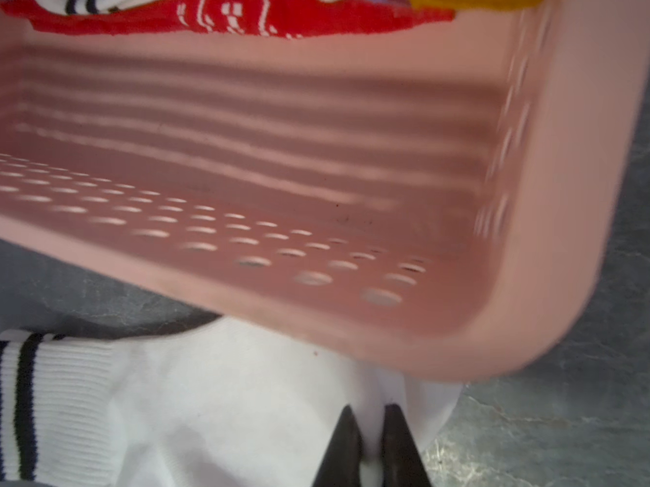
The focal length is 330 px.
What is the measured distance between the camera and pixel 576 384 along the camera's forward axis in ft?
0.348

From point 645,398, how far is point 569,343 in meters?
0.027

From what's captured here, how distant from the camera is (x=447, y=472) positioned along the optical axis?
126 mm

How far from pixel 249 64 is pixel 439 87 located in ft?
0.281

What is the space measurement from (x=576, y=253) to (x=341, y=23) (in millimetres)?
118

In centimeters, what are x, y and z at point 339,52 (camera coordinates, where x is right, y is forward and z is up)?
(0.7, 13.4, 7.3)

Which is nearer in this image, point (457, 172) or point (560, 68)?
point (560, 68)

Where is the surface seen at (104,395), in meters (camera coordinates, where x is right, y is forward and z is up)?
(-0.114, 0.190, -0.075)

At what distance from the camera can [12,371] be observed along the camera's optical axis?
213 mm

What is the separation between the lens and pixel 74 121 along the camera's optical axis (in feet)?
0.654

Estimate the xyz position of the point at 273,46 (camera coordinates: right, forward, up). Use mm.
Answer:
(-22, 147, 80)

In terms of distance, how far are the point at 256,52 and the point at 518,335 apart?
0.500 ft

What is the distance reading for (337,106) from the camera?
0.135 meters

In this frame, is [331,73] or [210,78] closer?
[331,73]

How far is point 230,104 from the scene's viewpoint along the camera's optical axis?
157 millimetres

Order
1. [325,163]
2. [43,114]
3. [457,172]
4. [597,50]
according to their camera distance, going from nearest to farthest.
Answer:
[597,50]
[457,172]
[325,163]
[43,114]

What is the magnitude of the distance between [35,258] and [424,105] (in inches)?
9.63

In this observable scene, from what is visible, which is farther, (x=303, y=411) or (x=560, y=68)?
(x=303, y=411)

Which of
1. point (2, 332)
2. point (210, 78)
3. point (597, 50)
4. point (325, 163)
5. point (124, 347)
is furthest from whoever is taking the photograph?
point (2, 332)

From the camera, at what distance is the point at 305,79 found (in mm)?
141

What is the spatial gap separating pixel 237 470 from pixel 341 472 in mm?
107

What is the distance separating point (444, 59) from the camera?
0.384 feet

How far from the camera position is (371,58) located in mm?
129
